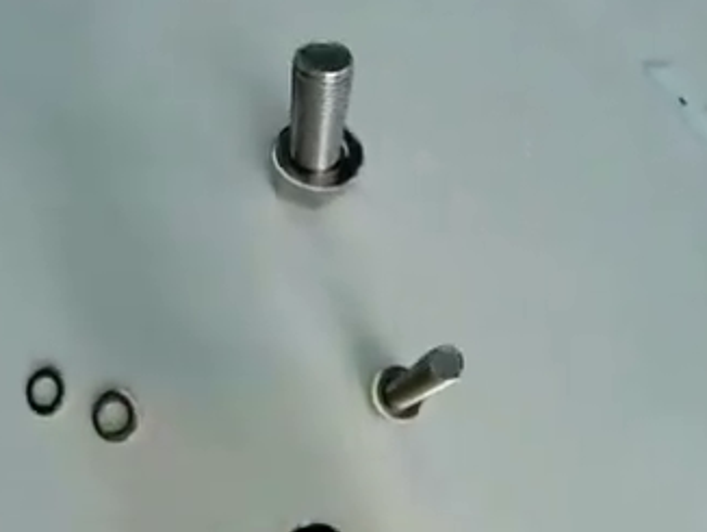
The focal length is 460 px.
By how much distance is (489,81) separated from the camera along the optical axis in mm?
238

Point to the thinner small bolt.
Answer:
[417, 381]

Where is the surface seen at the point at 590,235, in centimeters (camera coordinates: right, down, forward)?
(11.6, -1.9, 20.5)

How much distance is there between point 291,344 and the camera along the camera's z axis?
0.537 ft

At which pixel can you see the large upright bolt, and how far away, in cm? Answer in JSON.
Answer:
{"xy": [319, 111], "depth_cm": 14.5}

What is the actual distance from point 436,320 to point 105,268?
0.133 meters

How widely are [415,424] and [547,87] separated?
21.1 centimetres

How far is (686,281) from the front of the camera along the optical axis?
20.8 cm

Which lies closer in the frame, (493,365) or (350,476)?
(350,476)

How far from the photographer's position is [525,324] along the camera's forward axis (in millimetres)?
180

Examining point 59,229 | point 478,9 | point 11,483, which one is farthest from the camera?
point 478,9

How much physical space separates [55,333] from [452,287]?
0.159 metres

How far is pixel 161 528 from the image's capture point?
0.426 ft

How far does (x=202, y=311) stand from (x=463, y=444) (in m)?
0.109

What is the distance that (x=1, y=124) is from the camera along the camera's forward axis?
0.192 metres

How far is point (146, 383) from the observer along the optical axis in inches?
5.91

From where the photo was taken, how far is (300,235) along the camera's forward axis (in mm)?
182

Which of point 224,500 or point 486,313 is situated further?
point 486,313

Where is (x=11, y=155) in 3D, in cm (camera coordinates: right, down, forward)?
(-17.0, -6.6, 18.5)
